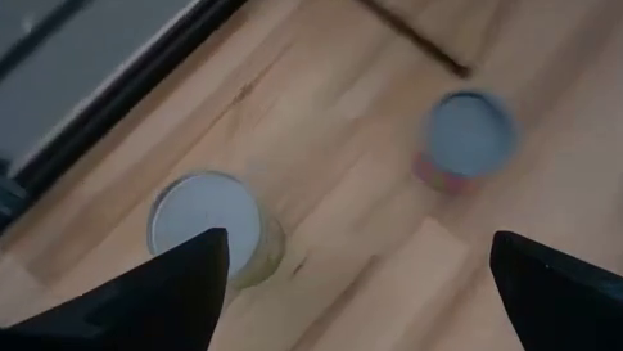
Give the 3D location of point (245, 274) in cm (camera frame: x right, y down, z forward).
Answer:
(-4.0, 6.1, 25.9)

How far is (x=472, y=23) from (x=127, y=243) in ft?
1.160

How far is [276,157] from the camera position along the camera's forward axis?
13.90 inches

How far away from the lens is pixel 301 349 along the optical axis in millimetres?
312

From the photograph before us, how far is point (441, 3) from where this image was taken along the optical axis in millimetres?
379

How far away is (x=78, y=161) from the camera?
367mm

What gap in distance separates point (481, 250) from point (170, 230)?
0.229m

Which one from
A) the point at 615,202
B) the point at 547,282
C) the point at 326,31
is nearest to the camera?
the point at 547,282

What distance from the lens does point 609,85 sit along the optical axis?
344mm

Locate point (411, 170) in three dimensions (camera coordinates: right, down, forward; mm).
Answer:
(83, -4, 340)

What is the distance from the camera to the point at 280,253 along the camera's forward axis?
32.2 centimetres

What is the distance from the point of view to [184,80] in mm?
380

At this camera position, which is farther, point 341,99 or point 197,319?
point 341,99

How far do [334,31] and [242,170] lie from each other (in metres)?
0.152

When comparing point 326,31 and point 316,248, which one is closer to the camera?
point 316,248

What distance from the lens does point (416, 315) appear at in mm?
310

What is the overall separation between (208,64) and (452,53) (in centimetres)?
21.9
